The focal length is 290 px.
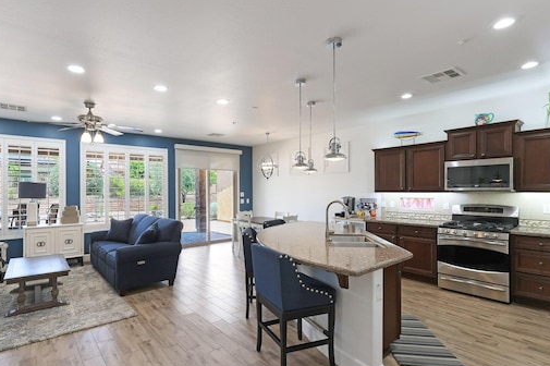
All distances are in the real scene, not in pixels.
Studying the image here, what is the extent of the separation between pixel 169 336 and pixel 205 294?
1.15 m

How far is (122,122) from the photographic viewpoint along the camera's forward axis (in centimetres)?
548

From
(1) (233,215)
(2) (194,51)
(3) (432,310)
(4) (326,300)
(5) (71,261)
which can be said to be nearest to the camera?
(4) (326,300)

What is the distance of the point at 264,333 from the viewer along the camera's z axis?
9.63ft

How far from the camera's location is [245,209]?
28.3 feet

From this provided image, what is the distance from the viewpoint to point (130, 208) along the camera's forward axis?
20.8ft

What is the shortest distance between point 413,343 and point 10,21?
4.35 meters

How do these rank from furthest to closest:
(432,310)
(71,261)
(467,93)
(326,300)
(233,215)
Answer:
(233,215) → (71,261) → (467,93) → (432,310) → (326,300)

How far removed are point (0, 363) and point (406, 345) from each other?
3546mm

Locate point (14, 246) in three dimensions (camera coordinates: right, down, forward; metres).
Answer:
(-4.84, 1.19, 4.95)

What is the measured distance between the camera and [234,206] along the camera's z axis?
27.7ft

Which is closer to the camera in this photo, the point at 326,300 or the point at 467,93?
the point at 326,300

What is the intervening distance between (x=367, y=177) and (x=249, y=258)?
3708 mm

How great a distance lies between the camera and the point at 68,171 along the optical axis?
5.54 meters

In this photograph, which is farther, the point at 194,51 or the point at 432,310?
the point at 432,310

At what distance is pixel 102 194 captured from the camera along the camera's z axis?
5.97m

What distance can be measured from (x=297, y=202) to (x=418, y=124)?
324 cm

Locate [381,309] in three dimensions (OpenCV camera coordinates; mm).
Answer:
(794, 966, 2284)

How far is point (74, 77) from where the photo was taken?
323 cm

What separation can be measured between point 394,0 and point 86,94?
3787 millimetres

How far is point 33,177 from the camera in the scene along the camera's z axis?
5131 millimetres

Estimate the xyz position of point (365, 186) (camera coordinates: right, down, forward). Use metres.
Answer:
(1.80, 0.09, 6.16)
